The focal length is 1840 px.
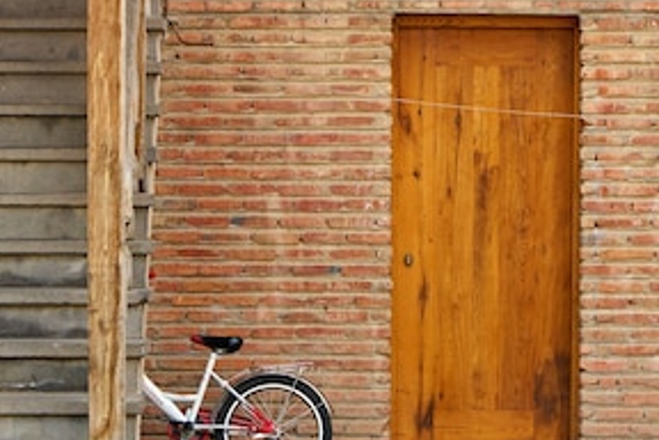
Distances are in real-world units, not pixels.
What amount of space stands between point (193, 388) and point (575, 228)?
2420mm

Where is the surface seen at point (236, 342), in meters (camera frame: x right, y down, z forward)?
(-0.50, 0.67, 10.03)

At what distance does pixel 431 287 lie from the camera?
10.9 m

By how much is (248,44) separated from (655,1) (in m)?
2.36

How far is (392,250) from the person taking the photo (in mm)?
10805

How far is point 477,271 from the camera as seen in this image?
35.8ft

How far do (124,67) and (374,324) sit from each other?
308 centimetres

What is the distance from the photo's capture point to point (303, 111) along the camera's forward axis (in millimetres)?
10677

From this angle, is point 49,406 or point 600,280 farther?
point 600,280

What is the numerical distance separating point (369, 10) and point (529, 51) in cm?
100

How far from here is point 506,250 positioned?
35.8ft

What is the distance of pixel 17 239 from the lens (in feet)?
30.7

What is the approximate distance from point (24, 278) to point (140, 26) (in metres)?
1.38

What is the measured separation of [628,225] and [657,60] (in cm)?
96

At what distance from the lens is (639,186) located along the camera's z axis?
10628mm

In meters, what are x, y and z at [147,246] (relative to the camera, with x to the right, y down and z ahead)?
(-0.86, 0.12, 8.72)

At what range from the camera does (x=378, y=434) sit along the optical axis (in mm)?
10686

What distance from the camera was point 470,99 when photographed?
35.7ft

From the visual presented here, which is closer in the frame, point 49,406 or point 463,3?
point 49,406

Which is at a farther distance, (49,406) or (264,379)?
(264,379)

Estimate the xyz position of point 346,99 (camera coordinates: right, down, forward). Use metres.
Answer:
(0.10, -0.70, 10.68)
